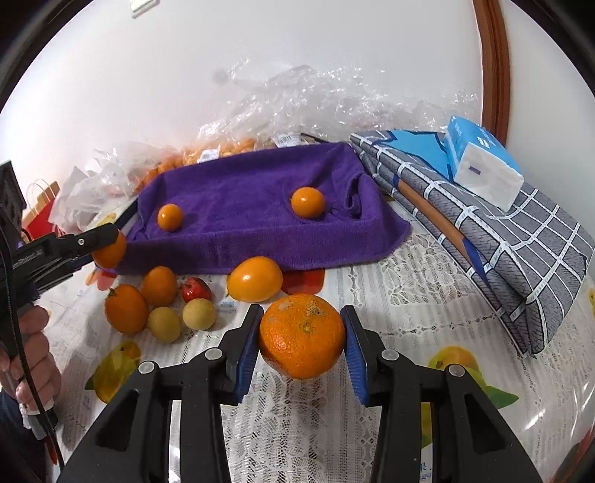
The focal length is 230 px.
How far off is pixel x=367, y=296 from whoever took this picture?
6.2 in from the camera.
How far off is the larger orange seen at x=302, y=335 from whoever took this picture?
3.4 in from the camera.
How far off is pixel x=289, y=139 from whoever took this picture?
14.0 in from the camera.
